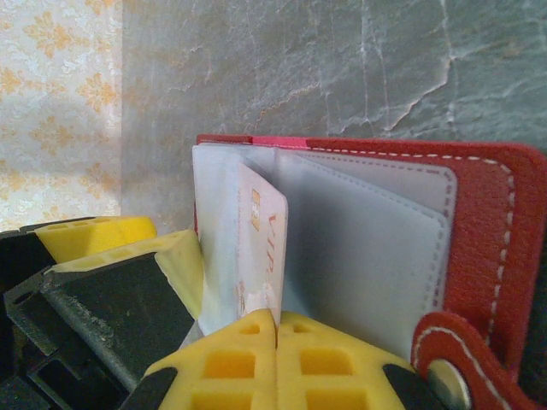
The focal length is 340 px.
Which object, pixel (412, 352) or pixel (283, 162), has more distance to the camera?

pixel (283, 162)

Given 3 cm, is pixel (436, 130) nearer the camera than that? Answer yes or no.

no

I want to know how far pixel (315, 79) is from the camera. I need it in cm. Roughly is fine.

10 cm

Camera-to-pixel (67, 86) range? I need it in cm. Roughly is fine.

50 cm

